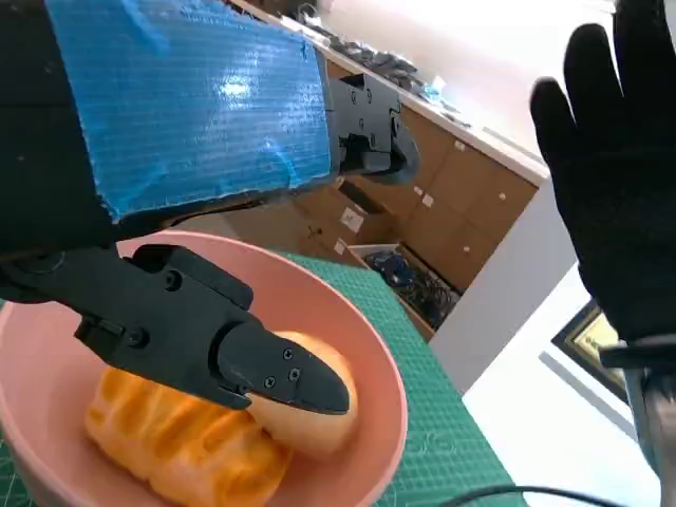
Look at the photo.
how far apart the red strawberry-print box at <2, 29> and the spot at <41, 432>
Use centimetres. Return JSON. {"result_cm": null}
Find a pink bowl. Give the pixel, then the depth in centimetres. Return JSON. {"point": [359, 350], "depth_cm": 27}
